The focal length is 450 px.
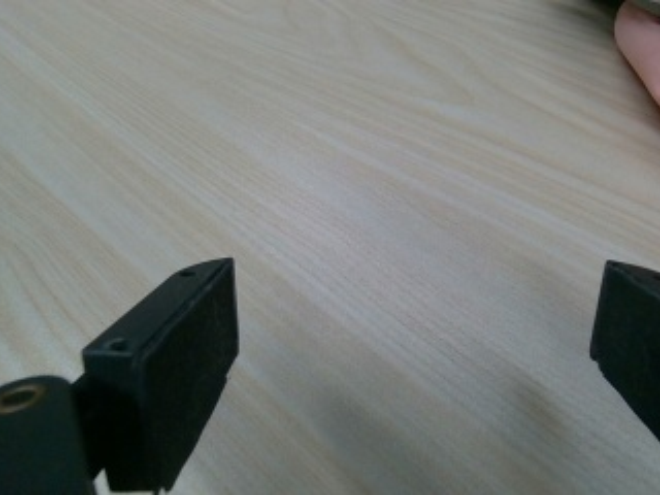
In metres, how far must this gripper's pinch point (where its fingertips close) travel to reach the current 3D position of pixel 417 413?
0.038

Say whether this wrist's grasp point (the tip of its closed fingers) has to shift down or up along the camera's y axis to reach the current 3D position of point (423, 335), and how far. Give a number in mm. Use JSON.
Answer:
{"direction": "down", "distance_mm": 19}

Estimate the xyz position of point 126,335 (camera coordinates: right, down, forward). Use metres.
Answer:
(-0.029, 0.012, 0.067)

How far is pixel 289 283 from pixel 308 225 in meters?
0.022

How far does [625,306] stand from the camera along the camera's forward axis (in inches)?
3.16

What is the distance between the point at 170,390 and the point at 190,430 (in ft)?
0.038

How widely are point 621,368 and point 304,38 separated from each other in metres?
0.191

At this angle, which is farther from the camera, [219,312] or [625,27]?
[625,27]

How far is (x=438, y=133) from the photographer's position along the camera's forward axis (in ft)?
0.554

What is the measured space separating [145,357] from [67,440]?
0.013 m

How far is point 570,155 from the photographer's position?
15.5 centimetres

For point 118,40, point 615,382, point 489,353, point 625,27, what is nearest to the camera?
point 615,382

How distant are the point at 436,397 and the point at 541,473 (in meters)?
0.031

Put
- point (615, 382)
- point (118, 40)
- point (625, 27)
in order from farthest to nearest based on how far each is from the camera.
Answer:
point (118, 40) > point (625, 27) > point (615, 382)

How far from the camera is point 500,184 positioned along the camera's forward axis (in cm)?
15.2

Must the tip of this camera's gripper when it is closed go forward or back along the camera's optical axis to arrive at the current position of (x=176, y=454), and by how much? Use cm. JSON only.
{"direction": "back", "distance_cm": 3.9}

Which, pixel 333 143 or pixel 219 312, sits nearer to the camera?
pixel 219 312

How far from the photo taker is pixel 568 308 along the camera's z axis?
0.411 ft

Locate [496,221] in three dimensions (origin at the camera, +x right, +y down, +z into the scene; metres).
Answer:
(0.055, -0.009, 0.145)

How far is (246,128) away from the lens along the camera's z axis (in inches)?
7.20

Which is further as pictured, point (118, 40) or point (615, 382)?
point (118, 40)

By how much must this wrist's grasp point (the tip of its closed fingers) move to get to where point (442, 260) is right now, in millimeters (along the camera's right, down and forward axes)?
(17, -2, 29)

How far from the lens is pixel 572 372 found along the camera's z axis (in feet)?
0.380

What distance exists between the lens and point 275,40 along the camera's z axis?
8.39 inches

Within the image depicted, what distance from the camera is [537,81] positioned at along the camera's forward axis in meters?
0.178

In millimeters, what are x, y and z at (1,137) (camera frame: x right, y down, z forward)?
(-135, -46, 197)

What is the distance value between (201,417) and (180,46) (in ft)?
0.630
